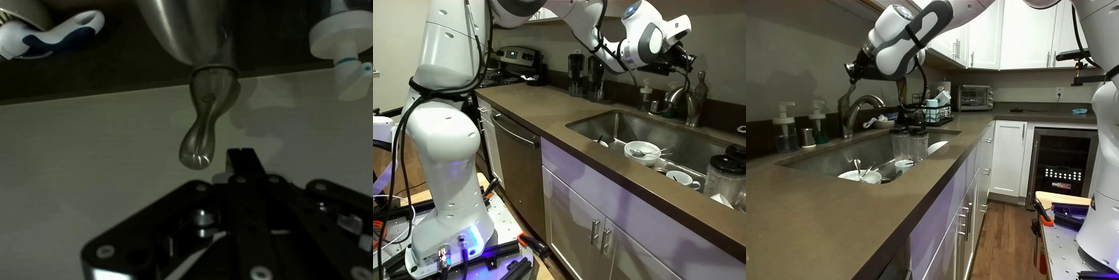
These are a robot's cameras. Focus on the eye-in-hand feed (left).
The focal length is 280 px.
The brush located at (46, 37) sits 36.4 cm from the camera.
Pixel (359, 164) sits 31.4 cm from the camera.
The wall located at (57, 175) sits 42.5 cm from the camera.
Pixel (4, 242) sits 42.6 cm from the camera.
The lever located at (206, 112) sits 24.8 cm from the camera.
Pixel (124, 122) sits 41.1 cm from the camera.
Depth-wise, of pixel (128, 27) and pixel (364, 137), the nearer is pixel (364, 137).
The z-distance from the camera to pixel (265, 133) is 35.1 cm.
